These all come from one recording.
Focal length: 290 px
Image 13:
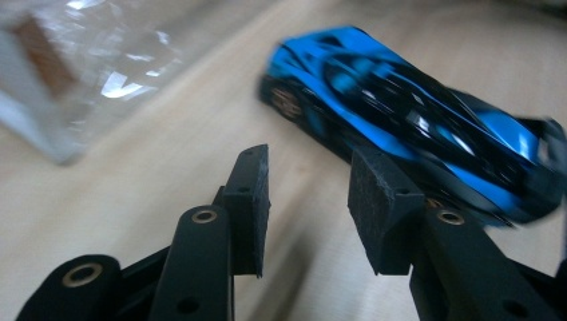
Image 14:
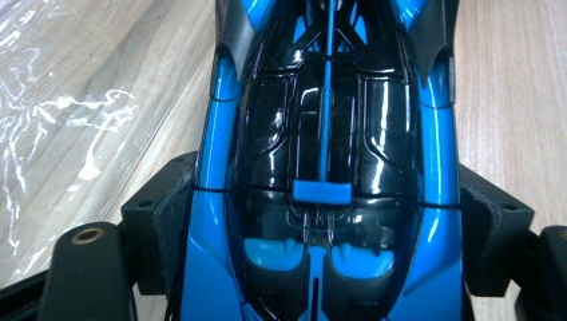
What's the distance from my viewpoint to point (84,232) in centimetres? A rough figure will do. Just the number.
6
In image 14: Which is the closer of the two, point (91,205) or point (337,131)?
point (337,131)
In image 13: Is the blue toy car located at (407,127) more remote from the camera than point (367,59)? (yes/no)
No
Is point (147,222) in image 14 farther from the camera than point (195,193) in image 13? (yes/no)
No
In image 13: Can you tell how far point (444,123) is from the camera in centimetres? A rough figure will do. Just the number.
13
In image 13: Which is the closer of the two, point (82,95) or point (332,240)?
point (332,240)
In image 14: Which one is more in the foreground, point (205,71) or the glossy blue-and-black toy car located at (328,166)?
glossy blue-and-black toy car located at (328,166)
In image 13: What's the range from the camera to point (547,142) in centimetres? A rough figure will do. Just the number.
12
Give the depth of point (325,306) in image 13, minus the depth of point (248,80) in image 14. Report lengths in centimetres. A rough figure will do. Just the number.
4
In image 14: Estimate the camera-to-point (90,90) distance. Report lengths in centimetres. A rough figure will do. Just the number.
13
